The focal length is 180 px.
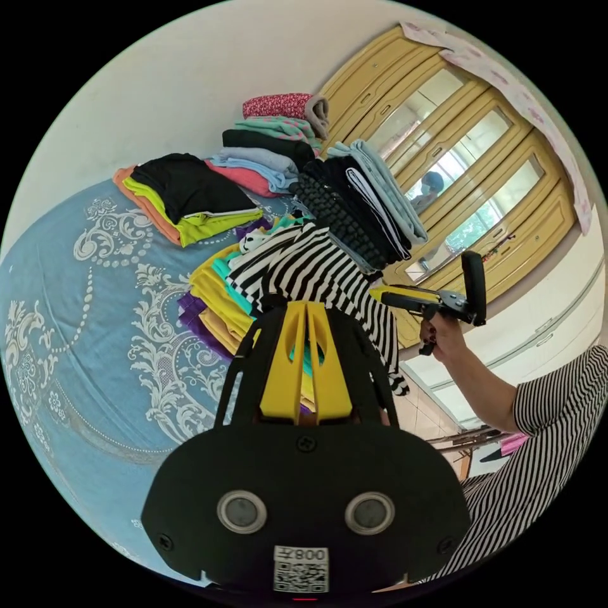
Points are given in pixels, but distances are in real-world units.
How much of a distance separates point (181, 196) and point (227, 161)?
16.17 inches

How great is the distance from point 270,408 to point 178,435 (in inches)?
10.88

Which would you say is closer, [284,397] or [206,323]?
[284,397]

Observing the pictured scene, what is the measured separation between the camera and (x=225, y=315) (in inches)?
10.36

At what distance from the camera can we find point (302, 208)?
553 mm

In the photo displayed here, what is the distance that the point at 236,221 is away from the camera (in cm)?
44.8

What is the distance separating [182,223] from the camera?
30.6cm

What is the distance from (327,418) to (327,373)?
2.0 cm

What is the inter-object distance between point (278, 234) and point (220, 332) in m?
0.19

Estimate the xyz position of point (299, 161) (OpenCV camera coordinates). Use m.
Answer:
(-0.030, -0.568, 0.551)

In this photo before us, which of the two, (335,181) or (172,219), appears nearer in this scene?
(172,219)

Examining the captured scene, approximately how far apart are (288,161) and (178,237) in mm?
485

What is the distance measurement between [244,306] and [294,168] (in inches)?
24.57

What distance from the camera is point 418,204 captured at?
813mm

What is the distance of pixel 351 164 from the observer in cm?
40.6

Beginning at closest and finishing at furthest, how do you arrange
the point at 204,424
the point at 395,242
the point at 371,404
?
the point at 371,404
the point at 204,424
the point at 395,242

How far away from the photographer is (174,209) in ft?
0.91

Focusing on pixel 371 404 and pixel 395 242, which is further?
pixel 395 242

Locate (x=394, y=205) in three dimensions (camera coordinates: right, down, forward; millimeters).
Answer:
(234, -279, 401)

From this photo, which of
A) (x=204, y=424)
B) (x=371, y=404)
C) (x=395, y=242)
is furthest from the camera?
(x=395, y=242)

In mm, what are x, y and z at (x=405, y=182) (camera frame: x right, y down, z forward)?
(556, -718, 766)

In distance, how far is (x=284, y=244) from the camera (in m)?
0.27

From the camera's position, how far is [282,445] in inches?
1.81
